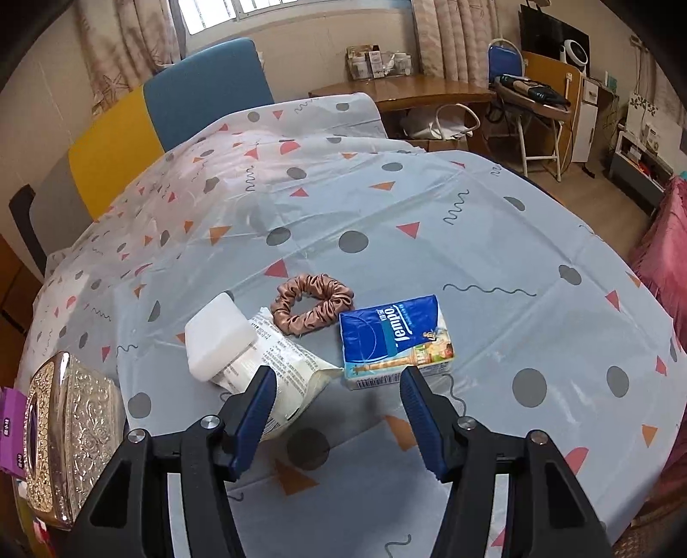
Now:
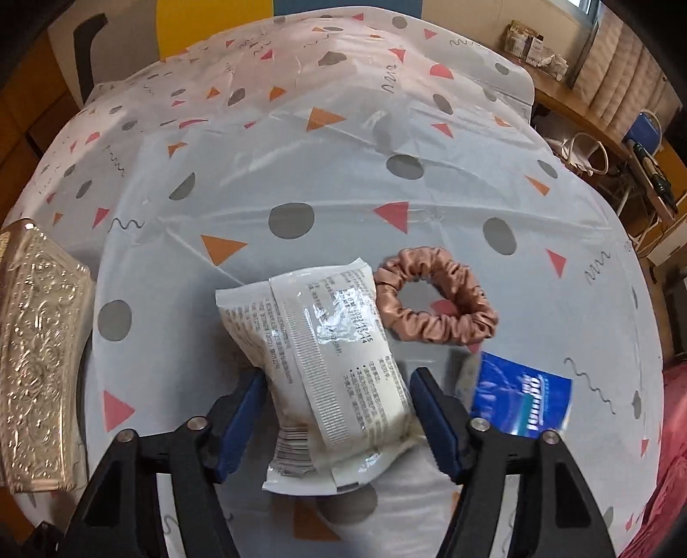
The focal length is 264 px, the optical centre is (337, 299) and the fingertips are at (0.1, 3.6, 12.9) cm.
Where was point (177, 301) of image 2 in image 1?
[177, 379]
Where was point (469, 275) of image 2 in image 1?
[323, 278]
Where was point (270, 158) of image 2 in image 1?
[197, 272]
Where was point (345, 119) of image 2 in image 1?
[231, 227]
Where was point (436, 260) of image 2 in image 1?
[299, 281]
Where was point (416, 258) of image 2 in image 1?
[287, 286]
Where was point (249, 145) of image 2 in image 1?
[183, 269]
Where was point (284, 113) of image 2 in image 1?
[195, 240]
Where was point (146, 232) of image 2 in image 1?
[141, 348]
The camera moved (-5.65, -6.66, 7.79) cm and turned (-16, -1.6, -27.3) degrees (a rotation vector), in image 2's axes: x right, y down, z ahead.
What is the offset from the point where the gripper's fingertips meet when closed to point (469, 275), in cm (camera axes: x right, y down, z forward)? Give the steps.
Same point in image 1: (323, 278)
Lens distortion: too large to triangulate
Estimated depth ≈ 13.7 cm
Right of the camera ≈ 7.6 cm
Down from the camera ≈ -1.3 cm
From the fingertips = (right, down, depth) − fingertips = (7.6, -1.3, 13.7) − (0.1, 3.6, 12.9) = (7.5, -4.9, 0.8) cm
Between the fingers? no
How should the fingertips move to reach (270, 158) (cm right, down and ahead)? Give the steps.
Same point in image 1: (197, 272)
Lens distortion: too large to triangulate
Estimated depth ≈ 18.1 cm
Right of the camera ≈ -5.3 cm
Down from the camera ≈ -11.1 cm
From the fingertips = (right, down, depth) − fingertips = (-5.3, -11.1, 18.1) − (0.1, 3.6, 12.9) = (-5.4, -14.7, 5.2) cm
Between the fingers? no
